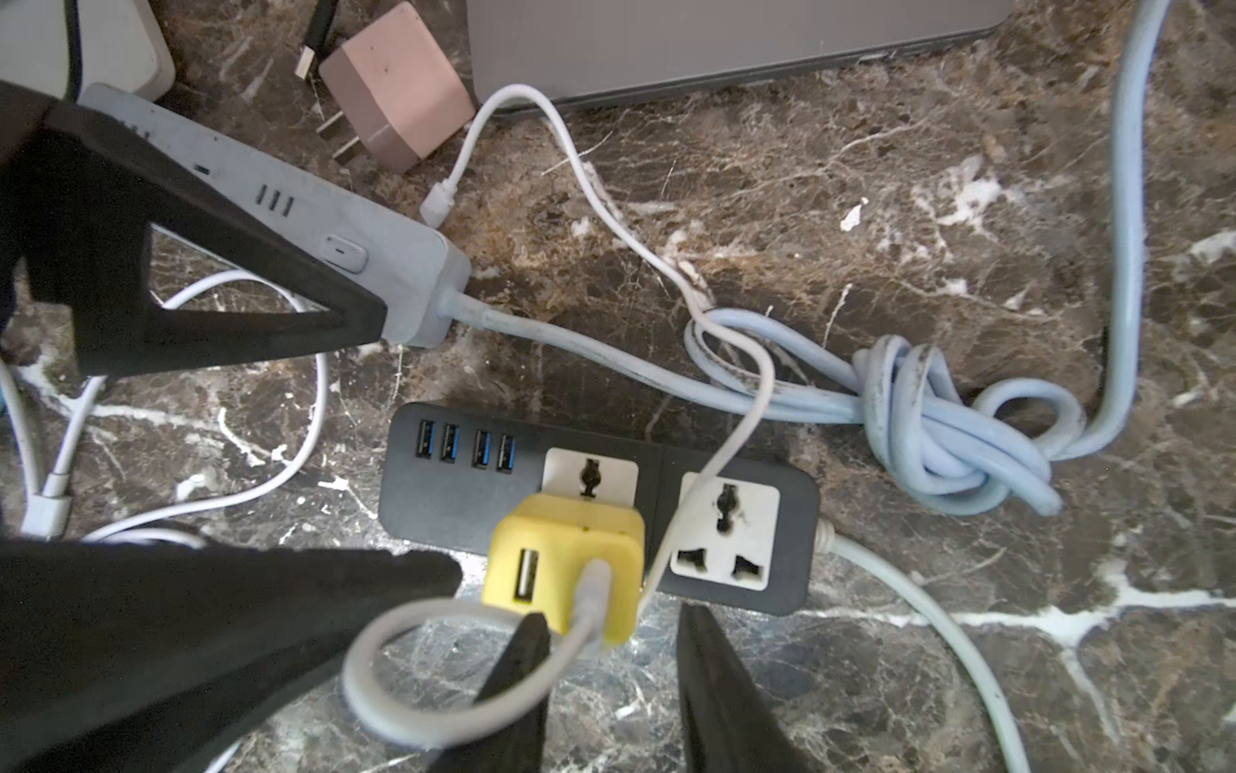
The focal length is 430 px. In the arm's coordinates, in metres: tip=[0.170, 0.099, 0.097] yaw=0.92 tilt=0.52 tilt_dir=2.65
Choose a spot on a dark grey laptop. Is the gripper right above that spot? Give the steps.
Dark grey laptop: at (599, 52)
Spot straight below the gripper: (622, 606)
Gap right in the image ≈ -0.015 m
Gap up in the image ≈ 0.181 m
Image right, in the arm's axes = (cos(yaw), sin(yaw)) = (cos(0.92), sin(0.92)) = (0.606, 0.796)
Image up, in the arm's axes = (-sin(yaw), cos(yaw)) = (-0.796, 0.606)
Move = gap right × image right + gap up × image up = -0.015 × (0.606, 0.796) + 0.181 × (-0.796, 0.606) = (-0.153, 0.098) m
Goal = tip + move = (0.170, 0.099) + (-0.153, 0.098) = (0.017, 0.197) m
Distance to move = √((-0.153)² + 0.098²) = 0.182 m
Lined up (within 0.02 m)? 0.182 ≥ 0.02, so no
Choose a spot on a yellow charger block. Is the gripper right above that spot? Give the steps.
Yellow charger block: at (555, 533)
Spot straight below the gripper: (622, 606)
Gap right in the image ≈ -0.017 m
Gap up in the image ≈ 0.016 m
Image right, in the arm's axes = (cos(yaw), sin(yaw)) = (cos(0.92), sin(0.92)) = (0.606, 0.796)
Image up, in the arm's axes = (-sin(yaw), cos(yaw)) = (-0.796, 0.606)
Move = gap right × image right + gap up × image up = -0.017 × (0.606, 0.796) + 0.016 × (-0.796, 0.606) = (-0.023, -0.004) m
Goal = tip + move = (0.170, 0.099) + (-0.023, -0.004) = (0.147, 0.095) m
Distance to move = √((-0.023)² + (-0.004)²) = 0.023 m
Lined up (within 0.02 m)? 0.023 ≥ 0.02, so no
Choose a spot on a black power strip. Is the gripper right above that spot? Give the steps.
Black power strip: at (465, 462)
Spot straight below the gripper: (622, 606)
Gap right in the image ≈ -0.062 m
Gap up in the image ≈ 0.027 m
Image right, in the arm's axes = (cos(yaw), sin(yaw)) = (cos(0.92), sin(0.92)) = (0.606, 0.796)
Image up, in the arm's axes = (-sin(yaw), cos(yaw)) = (-0.796, 0.606)
Move = gap right × image right + gap up × image up = -0.062 × (0.606, 0.796) + 0.027 × (-0.796, 0.606) = (-0.059, -0.033) m
Goal = tip + move = (0.170, 0.099) + (-0.059, -0.033) = (0.111, 0.066) m
Distance to move = √((-0.059)² + (-0.033)²) = 0.068 m
Lined up (within 0.02 m)? 0.068 ≥ 0.02, so no
